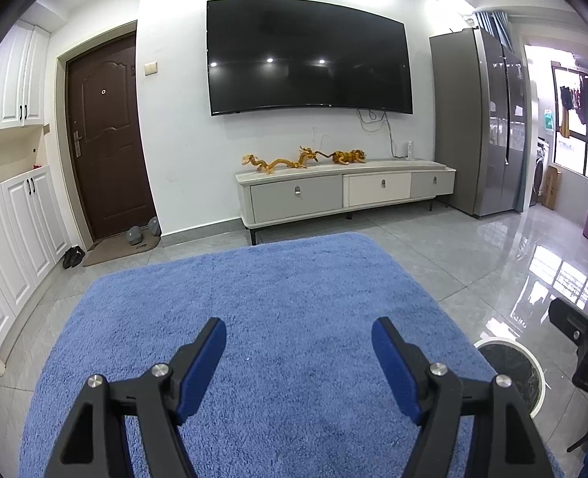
### I want to know how far the point at (185, 310) is from the camera. Answer in m.
0.3 m

### Is the distance from the camera to the point at (415, 197) smaller than the distance from the camera to the point at (184, 155)?
no

### Estimate depth: the point at (251, 225). Answer in m.
1.5 m

### Now determine: the point at (452, 80) or the point at (346, 377), which is farther from the camera?
the point at (452, 80)

### distance camera the point at (208, 255)
Answer in m.
0.4 m

